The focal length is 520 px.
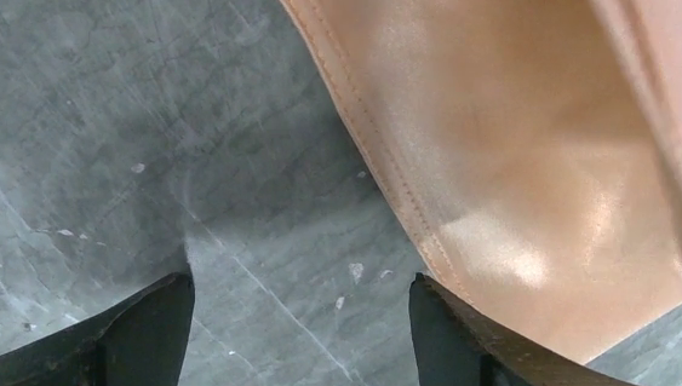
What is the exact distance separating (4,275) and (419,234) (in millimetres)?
118

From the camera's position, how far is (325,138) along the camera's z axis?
140 mm

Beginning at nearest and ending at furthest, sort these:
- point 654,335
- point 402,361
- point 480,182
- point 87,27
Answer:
1. point 87,27
2. point 480,182
3. point 402,361
4. point 654,335

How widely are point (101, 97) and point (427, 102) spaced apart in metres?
0.082

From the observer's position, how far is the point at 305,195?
0.147 meters

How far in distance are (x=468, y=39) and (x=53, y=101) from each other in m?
0.102

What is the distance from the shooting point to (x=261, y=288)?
0.518ft

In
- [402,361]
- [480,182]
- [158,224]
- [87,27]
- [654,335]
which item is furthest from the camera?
[654,335]

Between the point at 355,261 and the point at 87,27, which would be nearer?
the point at 87,27

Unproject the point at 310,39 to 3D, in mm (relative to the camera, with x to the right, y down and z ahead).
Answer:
(-7, -37, 127)

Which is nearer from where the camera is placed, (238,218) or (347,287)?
(238,218)

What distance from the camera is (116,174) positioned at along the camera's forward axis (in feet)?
0.425

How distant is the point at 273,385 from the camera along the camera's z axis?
0.586 feet

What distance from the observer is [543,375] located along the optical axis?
78 mm

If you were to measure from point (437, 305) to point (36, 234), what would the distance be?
0.102 meters

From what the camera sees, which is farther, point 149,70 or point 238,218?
point 238,218

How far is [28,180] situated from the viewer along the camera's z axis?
0.407 feet

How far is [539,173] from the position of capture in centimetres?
16.3

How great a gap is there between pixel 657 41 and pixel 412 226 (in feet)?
0.276

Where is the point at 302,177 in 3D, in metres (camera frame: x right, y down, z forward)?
(-0.011, -0.004, 0.144)

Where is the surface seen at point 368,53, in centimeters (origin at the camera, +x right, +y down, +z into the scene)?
(0.7, -3.5, 13.3)

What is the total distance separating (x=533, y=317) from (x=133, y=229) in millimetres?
142

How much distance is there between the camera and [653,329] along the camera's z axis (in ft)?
0.728
